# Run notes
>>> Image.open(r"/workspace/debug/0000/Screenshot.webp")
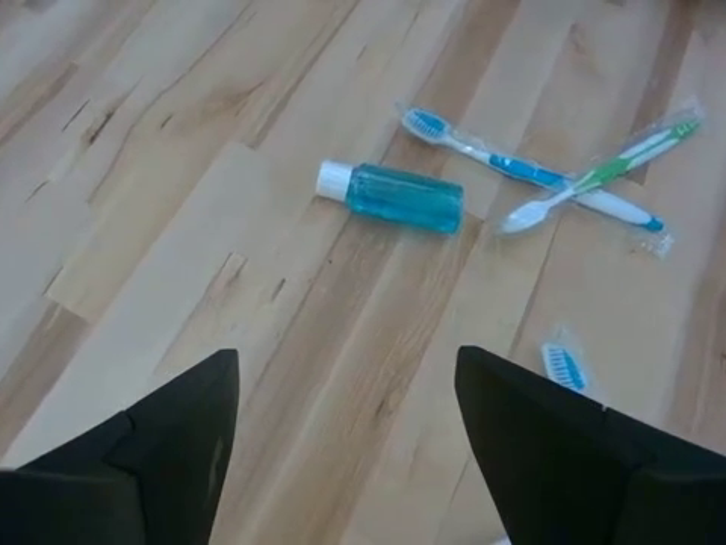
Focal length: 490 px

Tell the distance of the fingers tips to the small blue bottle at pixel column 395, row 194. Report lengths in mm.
208 mm from the fingertips.
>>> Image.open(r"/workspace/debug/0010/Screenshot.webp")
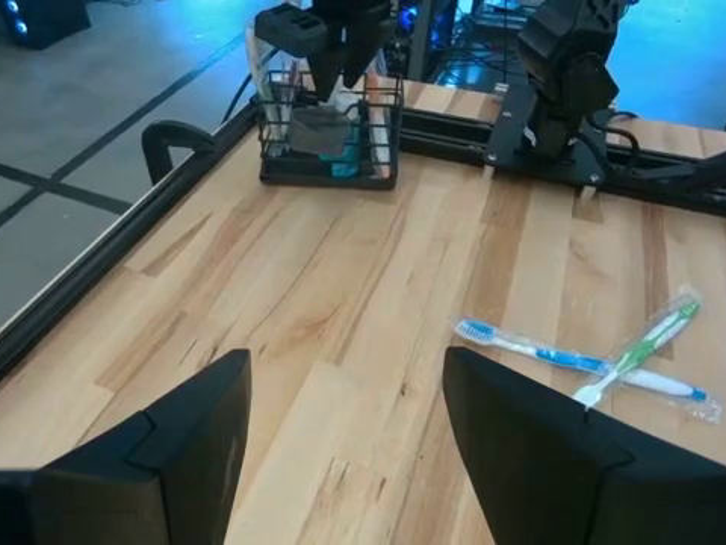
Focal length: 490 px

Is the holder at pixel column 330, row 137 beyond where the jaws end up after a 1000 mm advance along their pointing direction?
No
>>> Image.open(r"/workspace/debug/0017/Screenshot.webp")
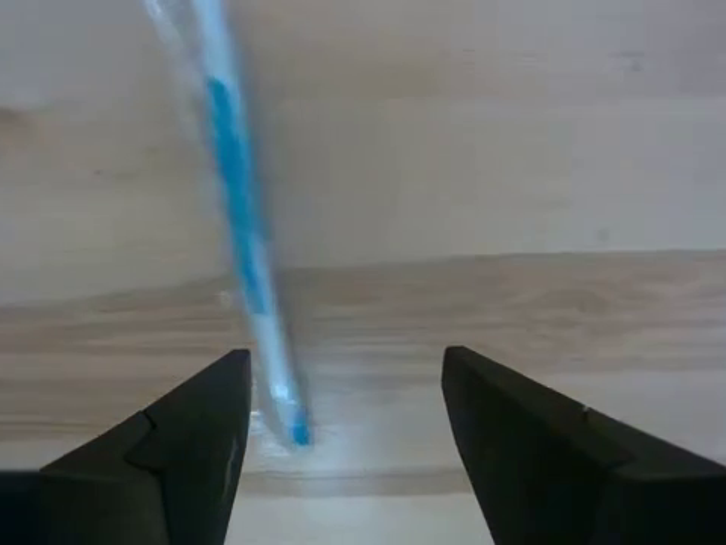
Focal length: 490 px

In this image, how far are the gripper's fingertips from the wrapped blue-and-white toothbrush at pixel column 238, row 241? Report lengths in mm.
That's about 49 mm.
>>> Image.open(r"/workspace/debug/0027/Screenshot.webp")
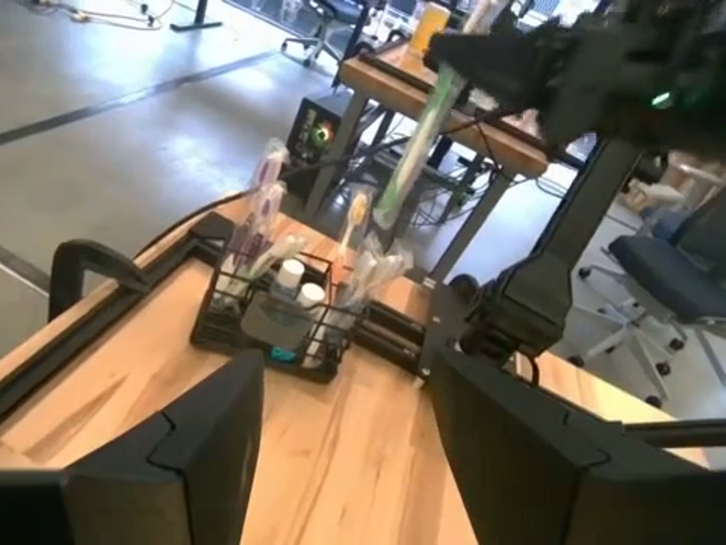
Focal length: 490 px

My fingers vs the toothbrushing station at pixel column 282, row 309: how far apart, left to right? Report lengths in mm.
36 mm left.
